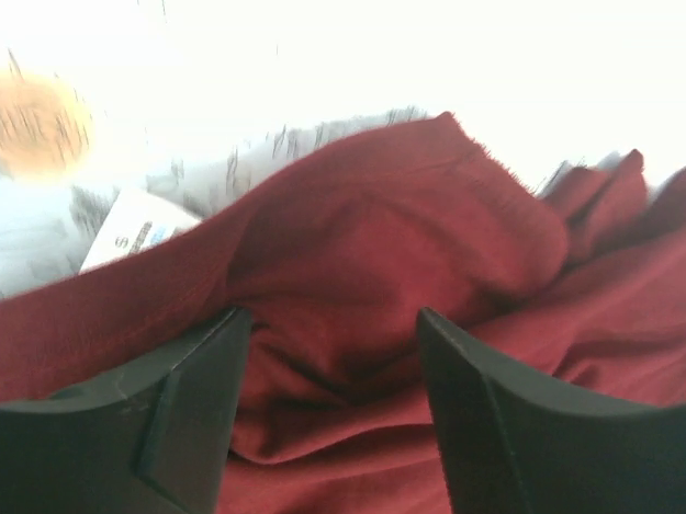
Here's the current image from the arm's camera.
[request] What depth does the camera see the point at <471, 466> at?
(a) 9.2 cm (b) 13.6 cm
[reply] (a) 9.2 cm
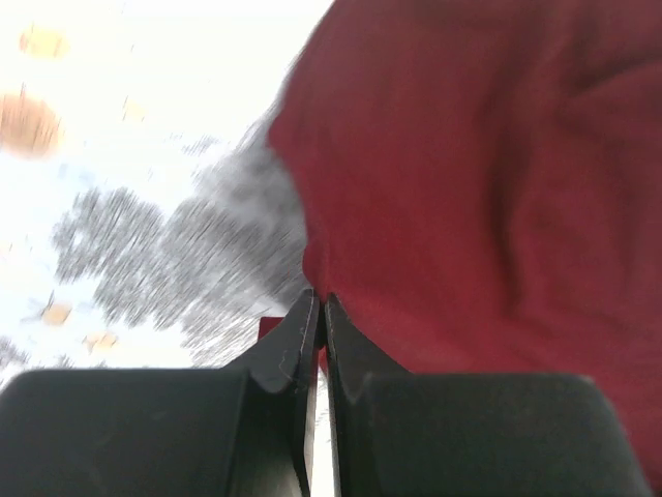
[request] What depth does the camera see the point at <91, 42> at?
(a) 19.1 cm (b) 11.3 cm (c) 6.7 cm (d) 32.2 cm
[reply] (a) 19.1 cm
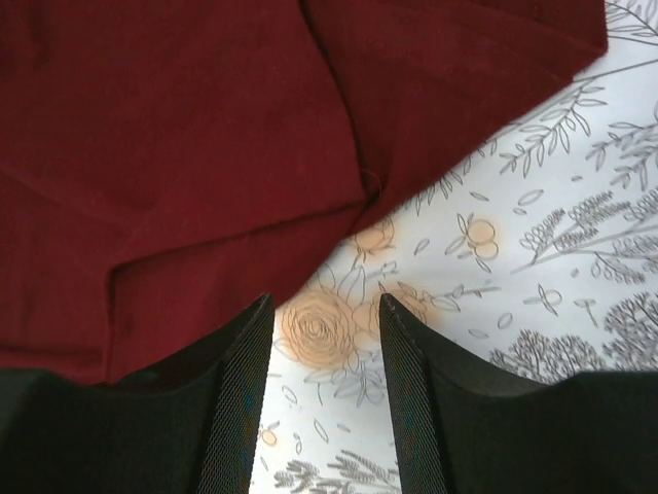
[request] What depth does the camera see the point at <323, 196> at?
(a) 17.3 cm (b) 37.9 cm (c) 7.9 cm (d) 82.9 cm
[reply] (a) 17.3 cm
